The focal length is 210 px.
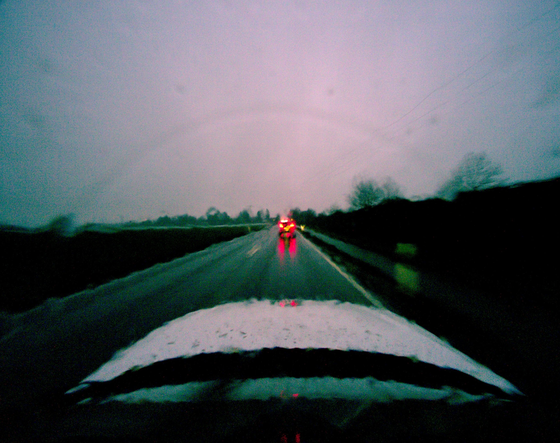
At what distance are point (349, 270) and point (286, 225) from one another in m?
15.0

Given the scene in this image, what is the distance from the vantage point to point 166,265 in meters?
8.66

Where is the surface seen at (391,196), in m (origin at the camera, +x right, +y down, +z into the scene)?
(16.03, -3.43, 31.18)

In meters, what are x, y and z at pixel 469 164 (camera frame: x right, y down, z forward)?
(24.54, -7.24, 27.77)

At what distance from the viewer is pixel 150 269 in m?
7.85

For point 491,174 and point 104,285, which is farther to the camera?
point 491,174

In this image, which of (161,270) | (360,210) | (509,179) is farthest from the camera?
(360,210)

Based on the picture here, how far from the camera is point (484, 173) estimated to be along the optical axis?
26602 mm

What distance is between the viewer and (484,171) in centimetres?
2662

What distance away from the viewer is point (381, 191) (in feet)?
104

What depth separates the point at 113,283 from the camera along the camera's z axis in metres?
6.16

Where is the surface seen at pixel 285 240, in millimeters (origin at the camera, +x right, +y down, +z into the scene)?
(116, 2088, 21633)

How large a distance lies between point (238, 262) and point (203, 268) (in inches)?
49.6

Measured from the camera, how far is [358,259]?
859cm

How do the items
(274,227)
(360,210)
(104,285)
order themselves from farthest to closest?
(360,210)
(274,227)
(104,285)

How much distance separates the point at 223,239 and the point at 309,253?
12.9m

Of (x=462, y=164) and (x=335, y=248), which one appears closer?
(x=335, y=248)

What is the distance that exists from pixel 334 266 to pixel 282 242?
1465 cm

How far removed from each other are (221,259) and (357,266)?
5.45 metres

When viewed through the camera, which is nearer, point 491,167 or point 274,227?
point 274,227

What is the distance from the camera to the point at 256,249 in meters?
11.8

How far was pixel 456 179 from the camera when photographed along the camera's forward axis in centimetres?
2721

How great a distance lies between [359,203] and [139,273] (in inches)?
968
